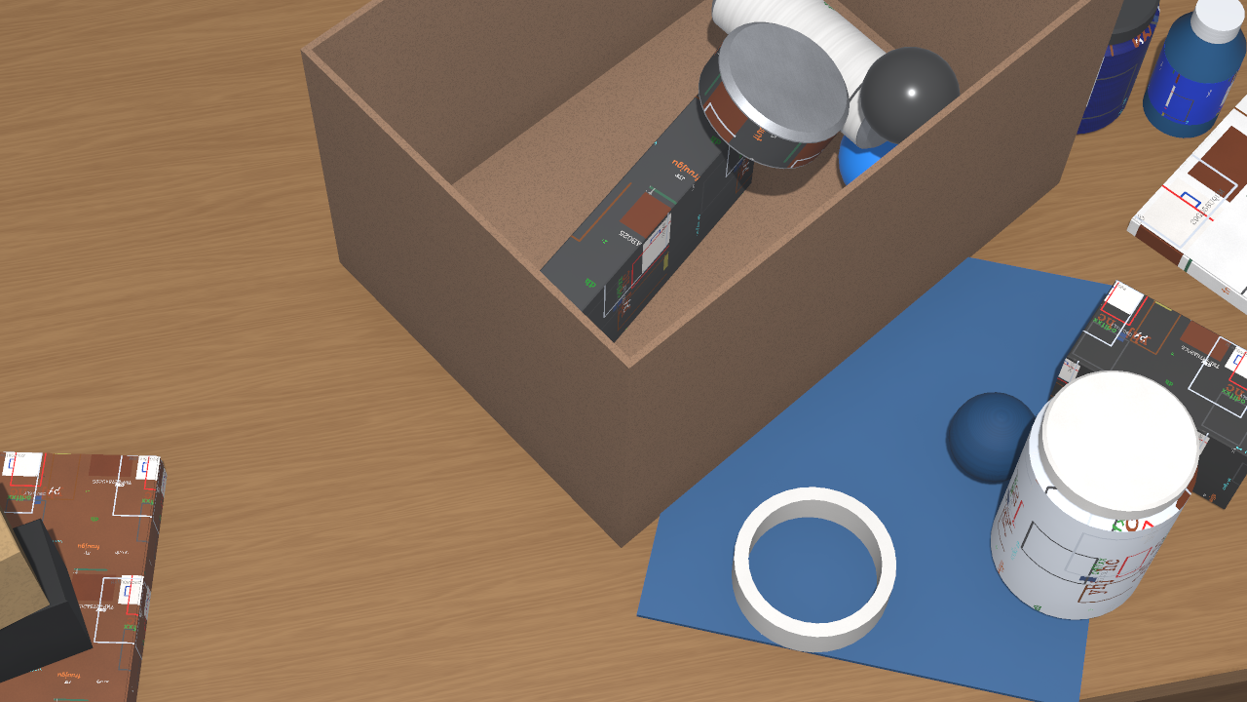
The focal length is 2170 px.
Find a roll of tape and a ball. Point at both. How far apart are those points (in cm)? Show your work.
Roll of tape: at (836, 513), depth: about 125.9 cm
Ball: at (990, 435), depth: about 124.3 cm
Offset across the image: about 9.8 cm
Depth offset = 125.9 - 124.3 = 1.6 cm
Straight-line distance = sqrt(offset across the image^2 + depth offset^2) = sqrt(9.8^2 + 1.6^2) = 9.9 cm
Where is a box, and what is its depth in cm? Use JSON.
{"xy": [650, 222], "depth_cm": 126.6}
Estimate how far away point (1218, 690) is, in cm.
221.8
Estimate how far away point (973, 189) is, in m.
1.270
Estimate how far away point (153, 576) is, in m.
1.248
